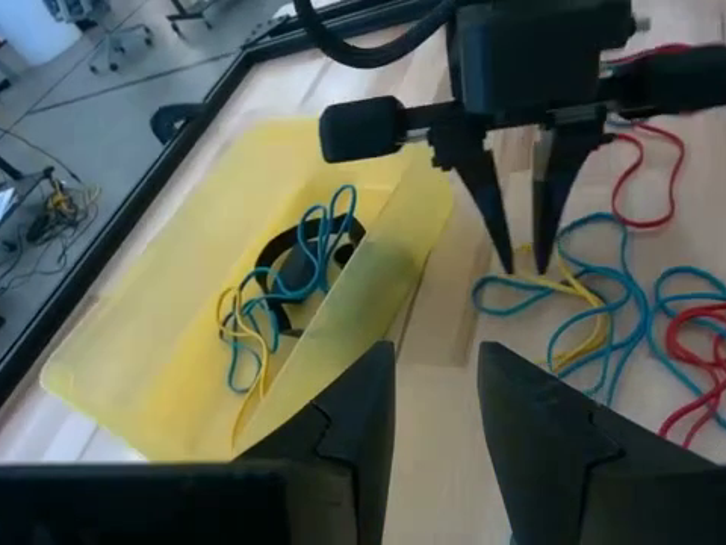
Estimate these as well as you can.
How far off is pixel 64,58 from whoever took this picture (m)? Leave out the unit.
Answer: 4.624
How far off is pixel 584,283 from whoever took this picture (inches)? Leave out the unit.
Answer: 10.5
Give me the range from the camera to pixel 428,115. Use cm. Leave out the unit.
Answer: 24.1
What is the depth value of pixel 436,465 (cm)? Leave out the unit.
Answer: 24.1
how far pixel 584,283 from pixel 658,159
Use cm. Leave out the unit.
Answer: 10.4
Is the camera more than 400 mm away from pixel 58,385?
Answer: No.
